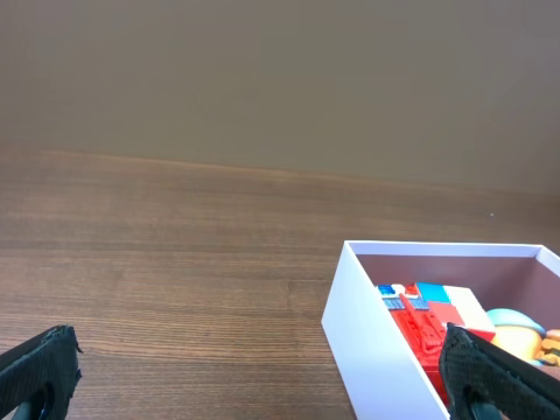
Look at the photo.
Give me the range from the camera to the container at (377,340).
A. 1.187 metres B. 0.541 metres C. 0.246 metres D. 0.112 metres

C.

Depth of point (166,34) from the viewer?
A. 0.290 metres B. 0.513 metres

B.

Which sits further from the lens, point (261,263) or point (256,111)?
A. point (261,263) B. point (256,111)

B.

Point (75,314) and the container at (377,340): distance?
A. 0.341 metres B. 0.483 metres C. 0.241 metres

C.

Given point (254,272) and point (447,218), return the one farther from the camera.
A. point (254,272) B. point (447,218)

B.

How far does point (75,314) lie from the point of view of this shot?
A. 0.637 metres B. 0.147 metres C. 0.305 metres

C.

How much is the distance from point (256,111) to point (166,34)?
A. 0.242 metres B. 0.165 metres

B.

How far away does point (536,124) sit from the point where this was shot?
A. 0.299 metres B. 0.646 metres

B.

